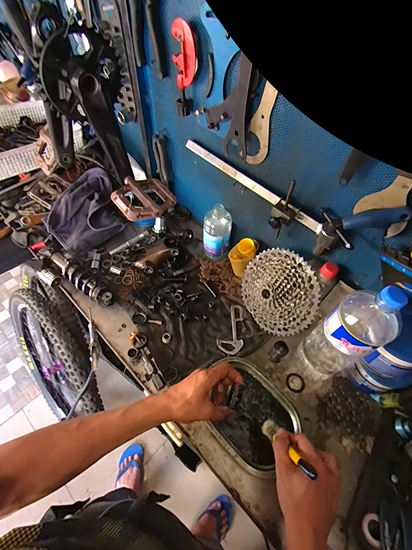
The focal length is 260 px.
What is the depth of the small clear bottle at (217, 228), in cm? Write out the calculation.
Endpoints: (219, 203), (215, 260)
Actual size ~ 15.2 cm
Size in the image = sqrt((219 - 215)**2 + (260 - 203)**2) = 57 px
Depth = focal length * actual size / size in the image = 260 * 15.2 / 57 = 69.3 cm
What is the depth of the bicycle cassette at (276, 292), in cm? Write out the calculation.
Endpoints: (283, 248), (283, 337)
Actual size ~ 20.1 cm
Size in the image = 337 - 248 = 89 px
Depth = focal length * actual size / size in the image = 260 * 20.1 / 89 = 58.7 cm
